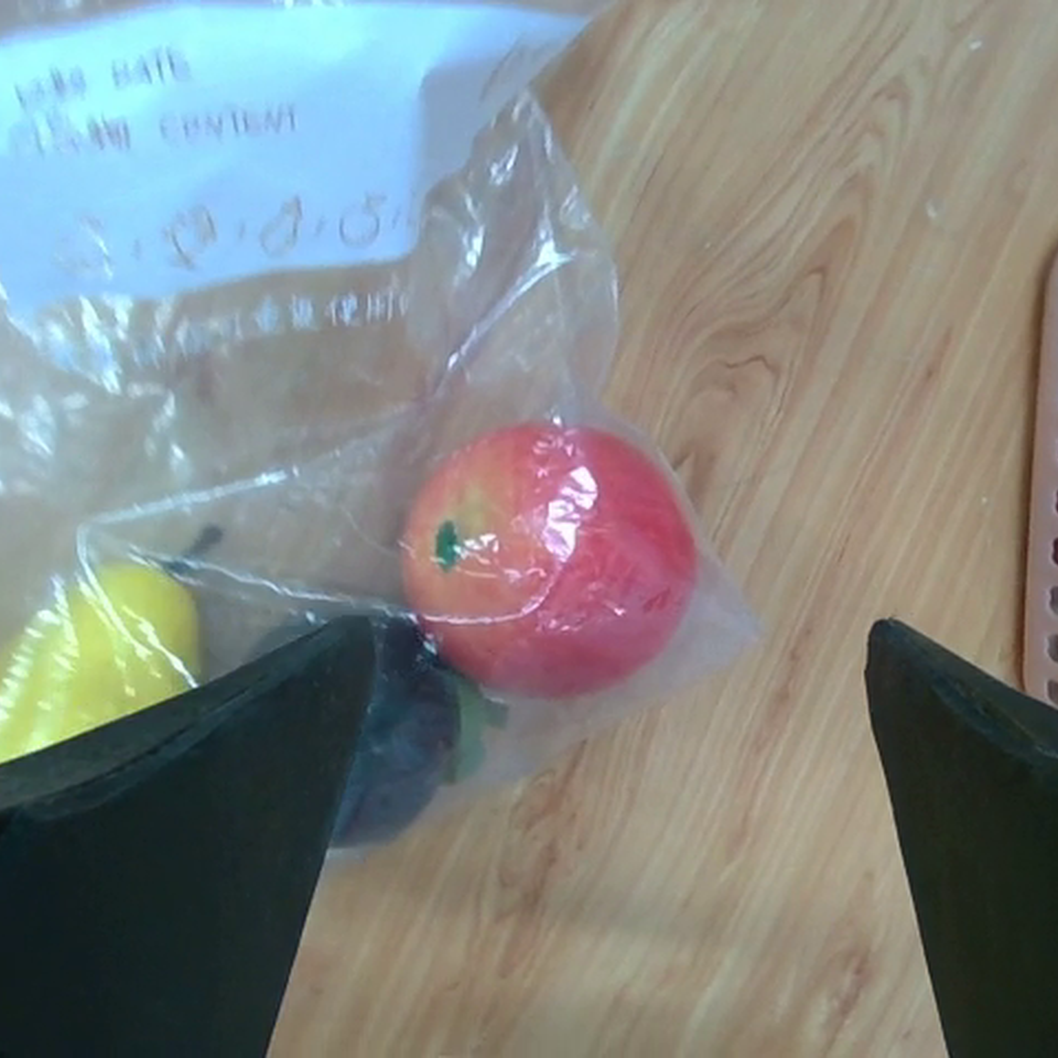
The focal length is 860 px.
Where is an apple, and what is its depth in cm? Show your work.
Location: (549, 545)
Endpoints: (402, 560), (697, 560)
Apparent size = 697 − 402 = 295 px
Actual size ≈ 8.0 cm
Distance from the camera = focal length × actual size / apparent size = 860 × 8.0 / 295 = 23.3 cm
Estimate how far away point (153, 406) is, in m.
0.233
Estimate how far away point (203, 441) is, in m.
0.241
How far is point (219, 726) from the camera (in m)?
0.095
